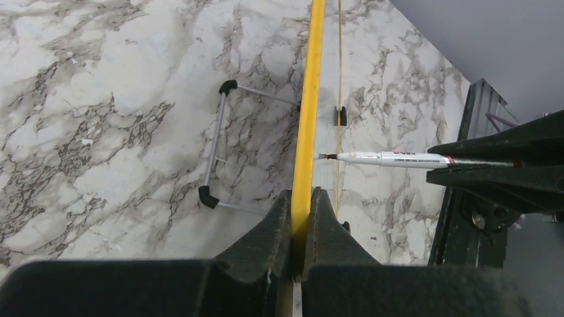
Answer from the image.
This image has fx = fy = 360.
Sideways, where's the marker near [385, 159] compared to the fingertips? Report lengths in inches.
I'd say 2.0 inches to the right.
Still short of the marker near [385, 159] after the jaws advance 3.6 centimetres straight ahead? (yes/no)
Yes
